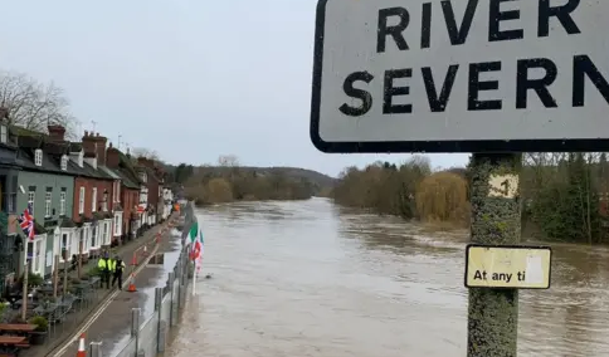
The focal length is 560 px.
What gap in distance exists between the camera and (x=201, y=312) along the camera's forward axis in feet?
57.9

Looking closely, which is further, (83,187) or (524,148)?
(83,187)

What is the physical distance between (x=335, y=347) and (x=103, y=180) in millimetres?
21263

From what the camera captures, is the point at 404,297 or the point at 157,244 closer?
the point at 404,297

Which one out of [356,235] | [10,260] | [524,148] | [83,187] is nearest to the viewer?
[524,148]

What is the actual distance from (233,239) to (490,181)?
138 feet

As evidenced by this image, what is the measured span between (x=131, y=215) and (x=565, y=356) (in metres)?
31.9

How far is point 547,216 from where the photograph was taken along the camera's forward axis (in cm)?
5181

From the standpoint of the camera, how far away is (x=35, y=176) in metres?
21.5

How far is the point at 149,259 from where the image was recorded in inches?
1163

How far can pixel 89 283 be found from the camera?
59.1 feet

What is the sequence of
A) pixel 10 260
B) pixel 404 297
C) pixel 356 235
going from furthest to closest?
pixel 356 235 > pixel 404 297 > pixel 10 260

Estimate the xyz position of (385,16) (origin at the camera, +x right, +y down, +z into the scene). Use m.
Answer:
(0.29, -0.58, 2.02)

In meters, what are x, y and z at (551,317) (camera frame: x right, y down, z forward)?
(8.19, 4.61, 18.34)

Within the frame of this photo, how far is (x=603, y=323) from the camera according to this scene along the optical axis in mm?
18000

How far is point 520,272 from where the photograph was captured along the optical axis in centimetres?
176

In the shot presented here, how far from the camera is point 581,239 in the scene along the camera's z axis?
165 feet

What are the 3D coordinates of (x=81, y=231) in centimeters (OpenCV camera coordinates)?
(-1027, 246, 2570)

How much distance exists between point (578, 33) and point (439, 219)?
66384 mm

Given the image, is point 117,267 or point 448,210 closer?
point 117,267

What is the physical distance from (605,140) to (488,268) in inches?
20.7

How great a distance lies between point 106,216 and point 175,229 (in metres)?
24.3

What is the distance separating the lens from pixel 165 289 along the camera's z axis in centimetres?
1585
